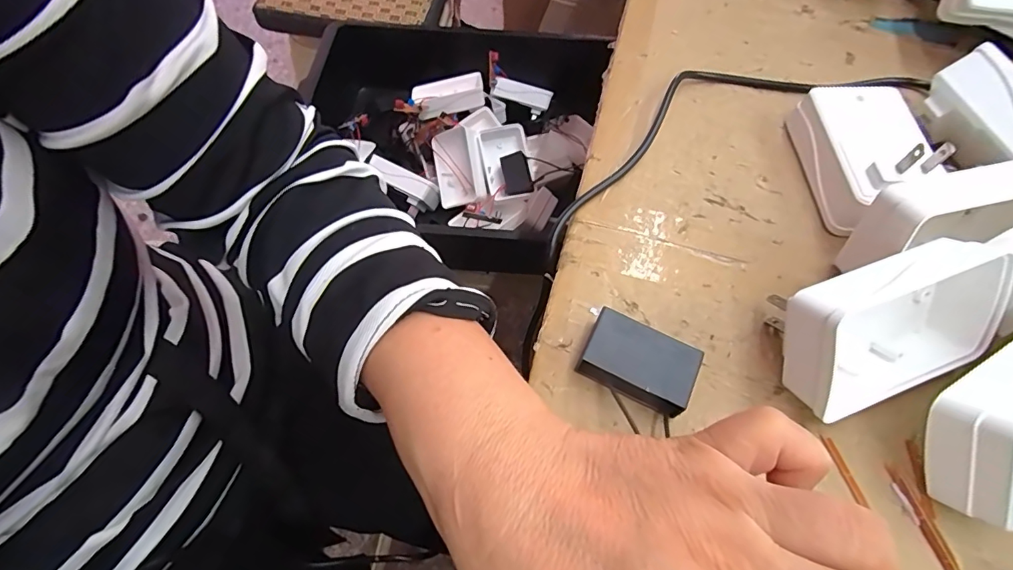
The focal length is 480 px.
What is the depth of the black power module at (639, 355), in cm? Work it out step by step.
Opposite edges: (587, 339), (693, 389)
Physical size ≈ 5.2 cm
Apparent size = √((693 - 587)² + (389 - 339)²) = 117 px
Distance from the camera = focal length · physical size / apparent size = 480 · 5.2 / 117 = 21.3 cm
